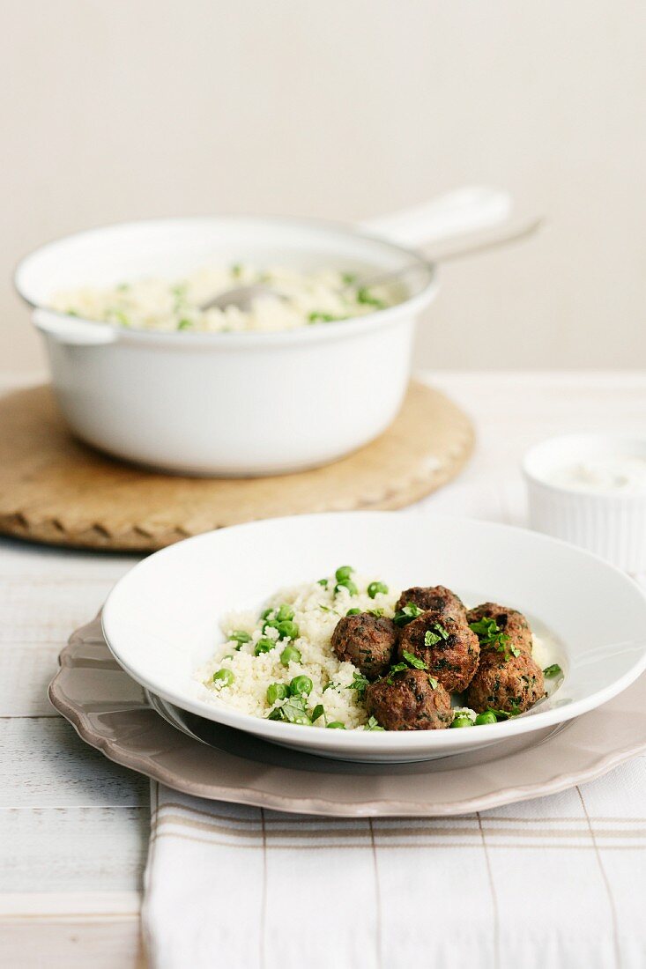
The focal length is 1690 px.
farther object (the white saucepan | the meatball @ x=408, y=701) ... the white saucepan
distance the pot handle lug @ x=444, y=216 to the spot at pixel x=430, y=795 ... 484 millimetres
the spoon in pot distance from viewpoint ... 998 millimetres
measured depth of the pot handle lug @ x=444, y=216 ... 1037 millimetres
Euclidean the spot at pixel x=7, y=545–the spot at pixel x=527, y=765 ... 347 millimetres
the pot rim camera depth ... 859 millimetres
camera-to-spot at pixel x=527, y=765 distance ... 660 millimetres
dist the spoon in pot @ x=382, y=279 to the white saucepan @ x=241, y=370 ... 157 millimetres
